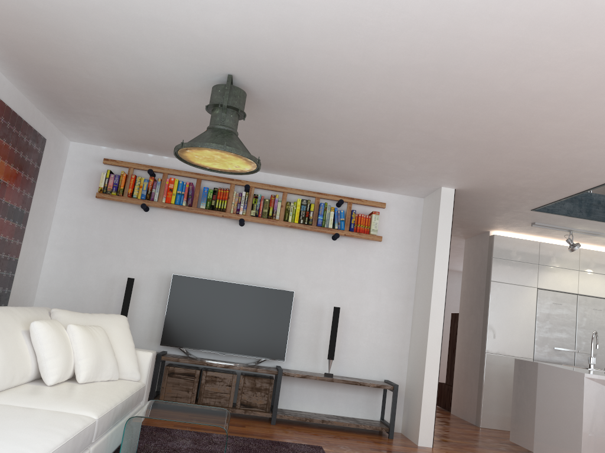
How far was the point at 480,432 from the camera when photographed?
6.09 m

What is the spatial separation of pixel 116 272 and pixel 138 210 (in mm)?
675

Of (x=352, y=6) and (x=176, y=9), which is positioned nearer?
(x=352, y=6)

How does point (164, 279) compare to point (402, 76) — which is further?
point (164, 279)

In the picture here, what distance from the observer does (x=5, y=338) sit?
9.38ft

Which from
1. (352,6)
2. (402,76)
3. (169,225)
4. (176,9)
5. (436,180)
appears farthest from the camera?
(169,225)

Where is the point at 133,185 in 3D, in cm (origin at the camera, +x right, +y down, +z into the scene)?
(-171, -42, 532)

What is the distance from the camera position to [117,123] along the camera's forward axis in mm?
4736

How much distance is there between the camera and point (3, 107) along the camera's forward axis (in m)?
4.04

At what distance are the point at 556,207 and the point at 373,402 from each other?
2.90 m

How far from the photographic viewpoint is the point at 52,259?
5304 millimetres

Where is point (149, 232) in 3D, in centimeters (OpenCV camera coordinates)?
(-160, 6, 545)

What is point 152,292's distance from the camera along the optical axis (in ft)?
17.6

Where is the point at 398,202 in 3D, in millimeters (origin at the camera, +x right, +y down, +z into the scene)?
(1063, -265, 5799)

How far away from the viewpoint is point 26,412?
239 centimetres

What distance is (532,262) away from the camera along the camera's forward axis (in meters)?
6.88

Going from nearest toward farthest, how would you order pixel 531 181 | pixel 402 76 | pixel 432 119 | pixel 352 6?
1. pixel 352 6
2. pixel 402 76
3. pixel 432 119
4. pixel 531 181

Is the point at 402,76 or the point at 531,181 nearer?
the point at 402,76

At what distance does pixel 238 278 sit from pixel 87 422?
303cm

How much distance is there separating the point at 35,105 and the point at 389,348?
4111 mm

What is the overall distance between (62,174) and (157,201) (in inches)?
41.2

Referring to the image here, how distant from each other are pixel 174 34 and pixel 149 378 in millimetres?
2500

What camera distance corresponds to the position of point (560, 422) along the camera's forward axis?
4.86m
